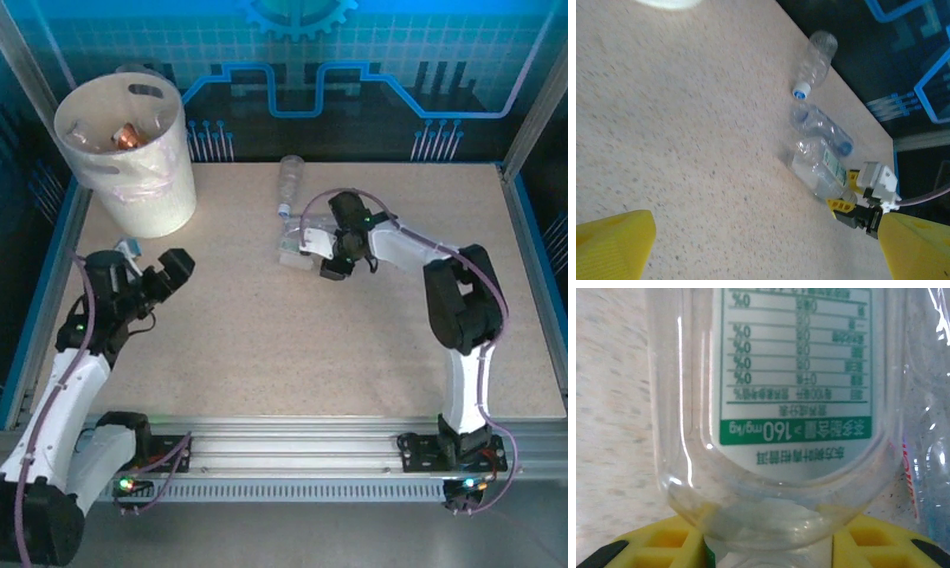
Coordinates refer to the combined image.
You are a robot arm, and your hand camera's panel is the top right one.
Lining my fingers up with the blue-capped bottle @ (x=819, y=124) takes a sideways move of 10.2 centimetres to the right.
Lining my fingers up with the green-labelled bottle @ (x=821, y=170) takes a sideways move of 9.1 centimetres to the right.
The green-labelled bottle @ (x=821, y=170) sits 37.4 centimetres from the camera.
